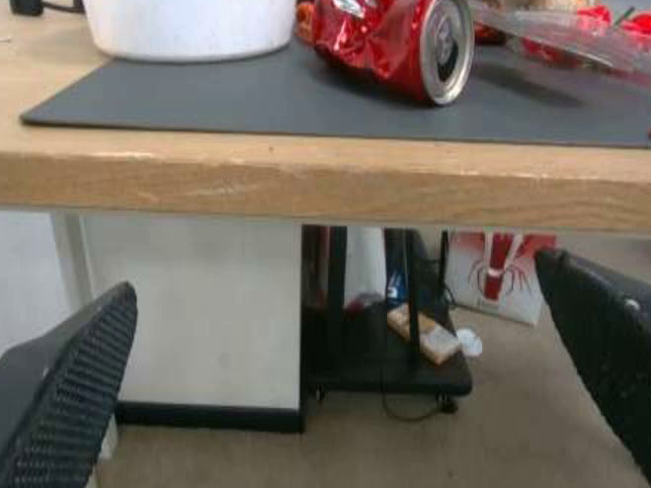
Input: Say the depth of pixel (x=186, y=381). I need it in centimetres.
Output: Roughly 108.0 cm from the viewpoint.
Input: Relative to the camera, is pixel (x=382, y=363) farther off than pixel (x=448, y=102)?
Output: yes
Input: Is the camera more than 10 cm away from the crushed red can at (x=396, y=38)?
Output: yes
